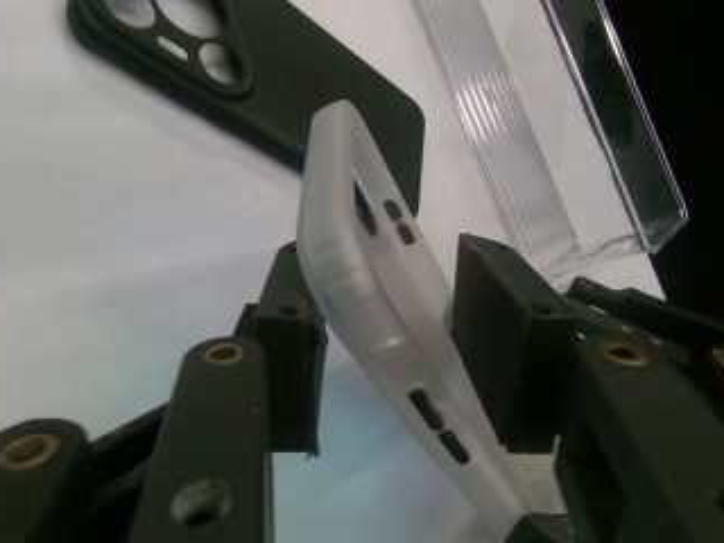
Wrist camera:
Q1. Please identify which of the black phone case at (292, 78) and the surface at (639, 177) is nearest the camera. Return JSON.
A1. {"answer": "black phone case at (292, 78)"}

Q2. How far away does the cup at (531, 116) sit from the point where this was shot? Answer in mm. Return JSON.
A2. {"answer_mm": null}

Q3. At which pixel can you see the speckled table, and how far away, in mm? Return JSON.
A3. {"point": null, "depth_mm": null}

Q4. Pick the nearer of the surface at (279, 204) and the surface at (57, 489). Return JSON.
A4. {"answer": "surface at (57, 489)"}

